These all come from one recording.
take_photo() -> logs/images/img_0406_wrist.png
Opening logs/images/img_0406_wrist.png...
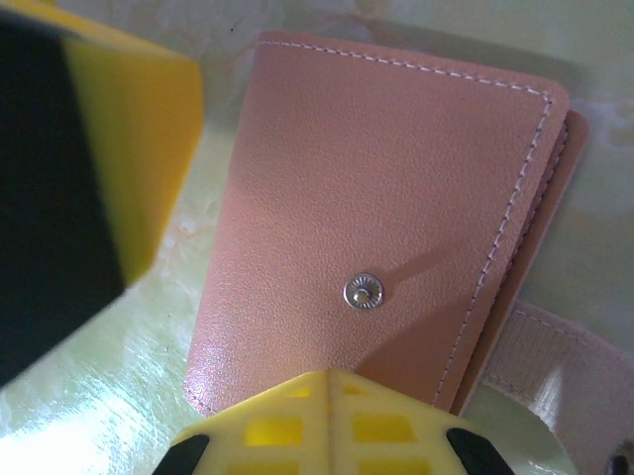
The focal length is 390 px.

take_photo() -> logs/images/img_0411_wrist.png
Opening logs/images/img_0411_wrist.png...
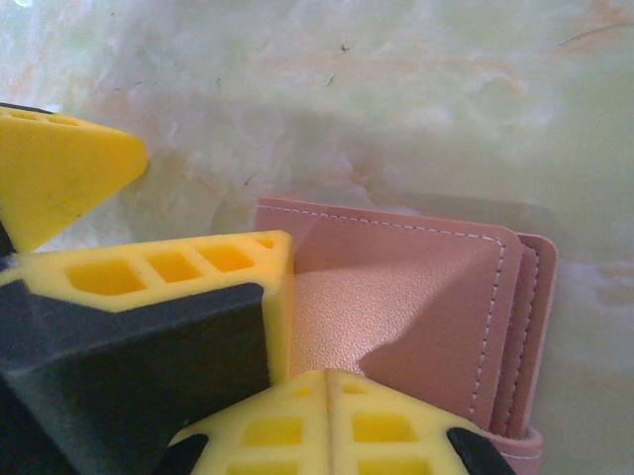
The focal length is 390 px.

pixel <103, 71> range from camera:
7.4 in
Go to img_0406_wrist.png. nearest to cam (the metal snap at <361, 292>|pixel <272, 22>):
the metal snap at <361, 292>
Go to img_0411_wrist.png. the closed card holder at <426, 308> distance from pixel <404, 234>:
0.7 in
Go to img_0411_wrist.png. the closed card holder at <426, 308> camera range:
3.6 in
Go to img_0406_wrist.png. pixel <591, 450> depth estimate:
3.1 in
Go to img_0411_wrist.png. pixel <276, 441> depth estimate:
2.8 in
